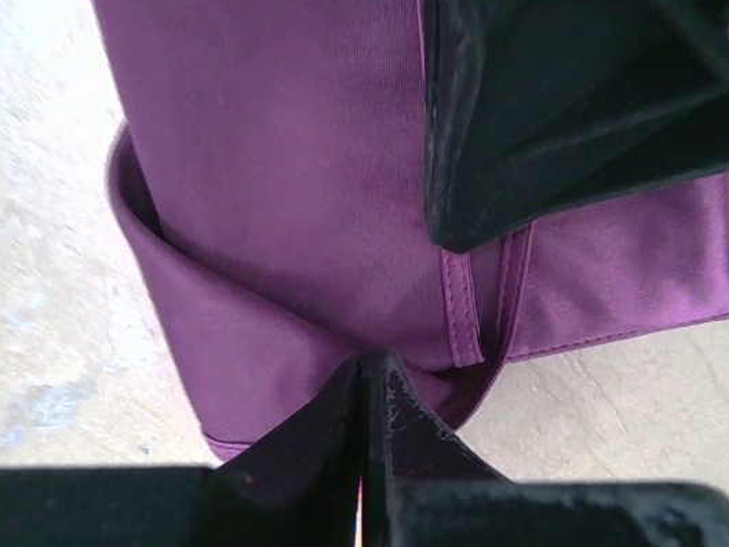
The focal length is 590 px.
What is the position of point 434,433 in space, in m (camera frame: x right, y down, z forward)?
(0.011, 0.025, 0.094)

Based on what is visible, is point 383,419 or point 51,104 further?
point 51,104

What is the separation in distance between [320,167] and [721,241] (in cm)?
11.4

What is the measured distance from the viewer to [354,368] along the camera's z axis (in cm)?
13.4

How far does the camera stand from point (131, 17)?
142 mm

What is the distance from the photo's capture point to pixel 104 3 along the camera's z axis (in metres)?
0.143

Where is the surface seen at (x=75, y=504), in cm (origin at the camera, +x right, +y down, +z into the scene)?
(-1.6, 1.3, 3.4)

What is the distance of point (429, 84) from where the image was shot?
0.413 feet

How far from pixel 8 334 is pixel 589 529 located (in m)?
0.189

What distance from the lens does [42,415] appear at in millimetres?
192

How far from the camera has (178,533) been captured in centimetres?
3.3

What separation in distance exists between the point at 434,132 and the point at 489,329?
6.8 centimetres

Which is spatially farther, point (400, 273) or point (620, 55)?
point (400, 273)

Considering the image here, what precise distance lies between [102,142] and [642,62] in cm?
13.0

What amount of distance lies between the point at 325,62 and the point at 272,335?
0.072m

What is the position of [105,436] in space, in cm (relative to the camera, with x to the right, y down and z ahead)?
(-8.2, 5.2, 19.5)

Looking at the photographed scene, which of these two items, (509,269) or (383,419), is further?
(509,269)

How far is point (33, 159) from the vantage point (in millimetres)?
159

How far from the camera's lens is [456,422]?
0.568ft

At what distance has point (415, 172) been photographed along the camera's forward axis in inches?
5.98

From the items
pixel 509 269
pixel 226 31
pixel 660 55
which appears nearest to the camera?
pixel 660 55

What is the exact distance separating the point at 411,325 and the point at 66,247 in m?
0.098

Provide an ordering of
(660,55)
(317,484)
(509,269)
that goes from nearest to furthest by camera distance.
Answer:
1. (317,484)
2. (660,55)
3. (509,269)
